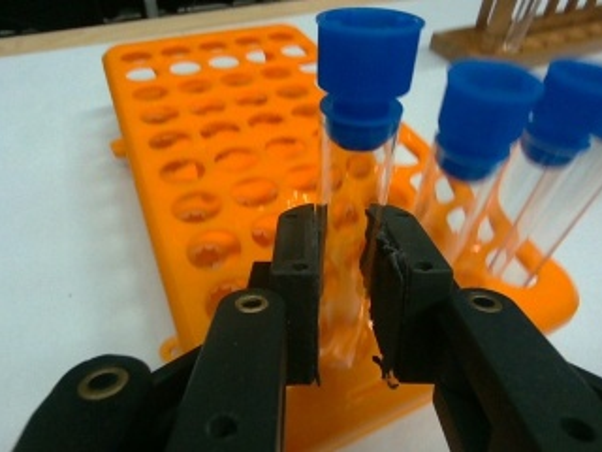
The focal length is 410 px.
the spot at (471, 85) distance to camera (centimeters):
6.5
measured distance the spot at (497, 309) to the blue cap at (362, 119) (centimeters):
4.0
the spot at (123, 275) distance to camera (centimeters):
18.8
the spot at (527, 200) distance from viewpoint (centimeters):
10.1
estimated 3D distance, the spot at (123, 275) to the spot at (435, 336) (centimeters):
15.4
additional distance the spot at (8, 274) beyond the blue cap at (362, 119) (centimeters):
12.4
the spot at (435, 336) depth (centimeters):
7.7
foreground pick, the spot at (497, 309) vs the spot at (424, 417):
spot at (497, 309)
